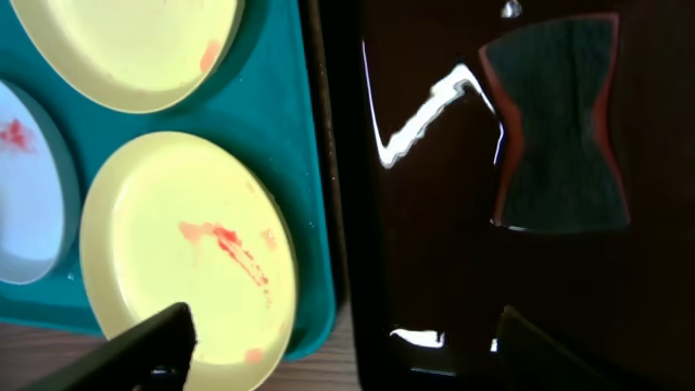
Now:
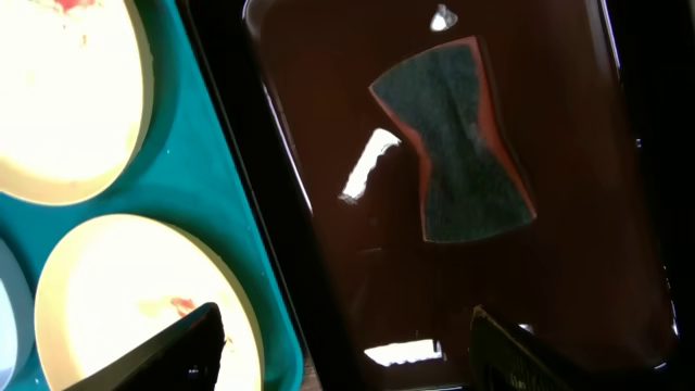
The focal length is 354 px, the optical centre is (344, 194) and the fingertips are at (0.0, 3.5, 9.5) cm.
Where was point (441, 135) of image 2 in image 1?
[552, 116]
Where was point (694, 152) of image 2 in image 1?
out of view
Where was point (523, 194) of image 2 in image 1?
[622, 196]
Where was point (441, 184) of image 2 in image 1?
[534, 167]
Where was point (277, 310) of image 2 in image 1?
[320, 261]
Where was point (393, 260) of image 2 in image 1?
[452, 236]
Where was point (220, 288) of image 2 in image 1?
[268, 226]
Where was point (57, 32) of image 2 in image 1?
out of view
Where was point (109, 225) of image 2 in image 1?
[170, 142]
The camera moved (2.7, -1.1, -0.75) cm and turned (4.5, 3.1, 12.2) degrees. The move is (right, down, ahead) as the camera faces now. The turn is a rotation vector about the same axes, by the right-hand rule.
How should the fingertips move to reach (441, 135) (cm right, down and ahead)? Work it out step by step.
In image 1: (552, 116)
Lens distortion: small
Corrected for the turn = (552, 116) rotated by (-4.5, -3.1, -12.2) degrees = (507, 108)
Disparity in x = 507 - 441 = 66 px
Pixels from centre = 507 - 344 = 163 px
Depth = (focal length × move right - pixels from centre × move ahead) / disparity = (354 × 2.7 - 163 × (-0.75)) / 66 = (955.8 - (-122.25)) / 66 = 1078.05 / 66 = 16.3 cm
Right of the camera = (x - centre x) × depth / focal length = (441 - 344) × 16.3 / 354 = 4.5 cm
Down from the camera = (y - centre y) × depth / focal length = (135 - 194) × 16.3 / 354 = -2.7 cm
Offset = (right, down, depth) - fingertips = (4.5, -2.7, 16.3) - (0.0, 3.5, 9.5) = (4.5, -6.2, 6.8) cm
Between the fingers? no
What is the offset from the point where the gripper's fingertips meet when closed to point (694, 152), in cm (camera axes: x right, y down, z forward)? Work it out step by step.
In image 1: out of view, so can't triangulate
Depth ≈ 14.8 cm
Right of the camera ≈ 14.8 cm
Down from the camera ≈ -1.8 cm
Offset = (right, down, depth) - fingertips = (14.8, -1.8, 14.8) - (0.0, 3.5, 9.5) = (14.8, -5.3, 5.3) cm
Between the fingers? no
